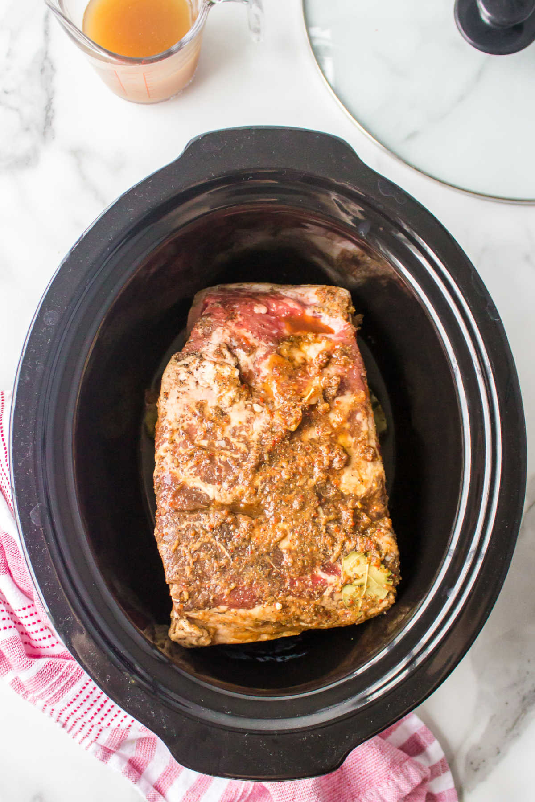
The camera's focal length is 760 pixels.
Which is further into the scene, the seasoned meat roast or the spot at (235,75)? the spot at (235,75)
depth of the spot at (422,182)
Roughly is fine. around 508 millimetres
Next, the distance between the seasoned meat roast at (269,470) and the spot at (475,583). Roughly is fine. around 124 millimetres
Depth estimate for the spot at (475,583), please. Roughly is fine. around 399 millimetres
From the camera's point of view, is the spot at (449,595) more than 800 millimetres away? no
